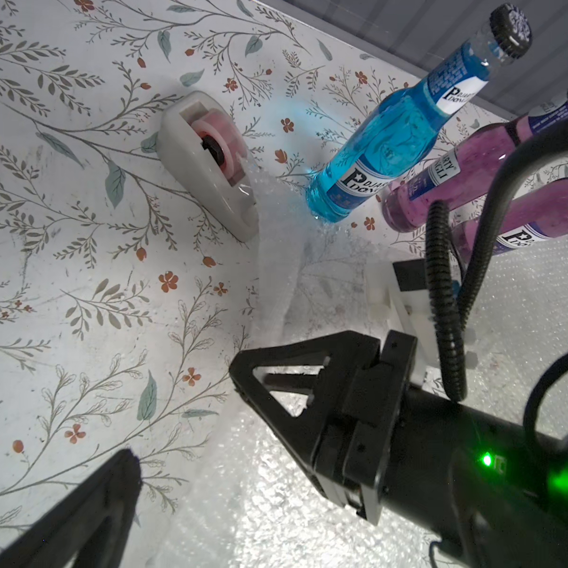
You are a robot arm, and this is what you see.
Could you tell me how far to the left or right the bright blue wine bottle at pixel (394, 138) is from the fingers?
[A] left 77 mm
[B] right 77 mm
B
Determine the axial distance between the fingertips and the bright blue wine bottle.
[A] 105 mm
[B] 196 mm
[C] 57 mm
[D] 364 mm
B
Figure out if the end effector must move up or down in its own image frame to point at the bright blue wine bottle.
[A] down
[B] up
B
